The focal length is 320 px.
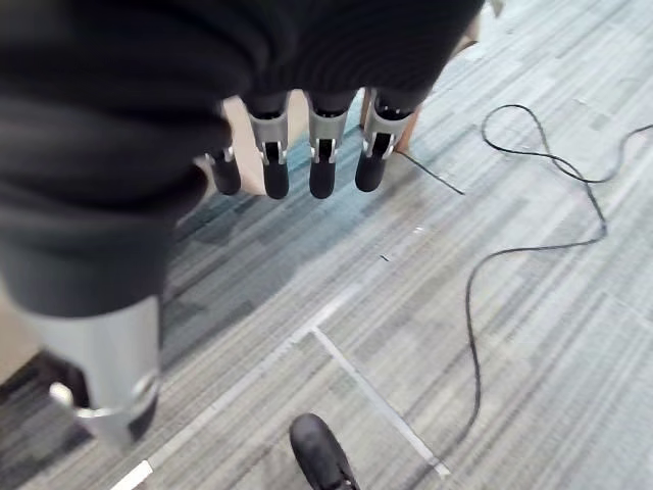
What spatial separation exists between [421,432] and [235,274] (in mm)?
474

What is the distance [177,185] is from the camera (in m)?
0.065

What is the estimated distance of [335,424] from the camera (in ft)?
1.846

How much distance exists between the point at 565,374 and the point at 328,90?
28.65 inches

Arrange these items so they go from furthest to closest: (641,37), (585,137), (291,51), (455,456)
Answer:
1. (641,37)
2. (585,137)
3. (455,456)
4. (291,51)

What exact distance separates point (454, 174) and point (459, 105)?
25.7 centimetres

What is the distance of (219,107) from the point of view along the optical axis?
7.5 centimetres

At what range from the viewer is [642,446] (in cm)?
53.2

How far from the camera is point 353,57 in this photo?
0.233 feet

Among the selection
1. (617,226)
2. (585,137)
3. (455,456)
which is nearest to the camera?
(455,456)

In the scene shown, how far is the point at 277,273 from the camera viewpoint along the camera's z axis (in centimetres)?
69.9

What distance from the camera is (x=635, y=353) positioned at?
602 mm

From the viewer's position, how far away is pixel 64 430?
56.2 cm

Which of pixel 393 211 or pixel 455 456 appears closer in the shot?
pixel 455 456

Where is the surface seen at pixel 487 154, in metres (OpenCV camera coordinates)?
(0.440, -0.285, 0.841)

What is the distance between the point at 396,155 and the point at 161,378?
29.40 inches

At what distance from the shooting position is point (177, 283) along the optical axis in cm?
69.0

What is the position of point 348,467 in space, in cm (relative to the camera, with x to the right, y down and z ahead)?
(4.6, 32.0, 50.3)

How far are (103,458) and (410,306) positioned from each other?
616 millimetres

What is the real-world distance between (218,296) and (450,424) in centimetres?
50.3

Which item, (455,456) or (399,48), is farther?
(455,456)

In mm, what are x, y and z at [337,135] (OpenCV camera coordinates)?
(8, -60, 150)

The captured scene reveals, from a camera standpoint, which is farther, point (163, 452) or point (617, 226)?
point (617, 226)
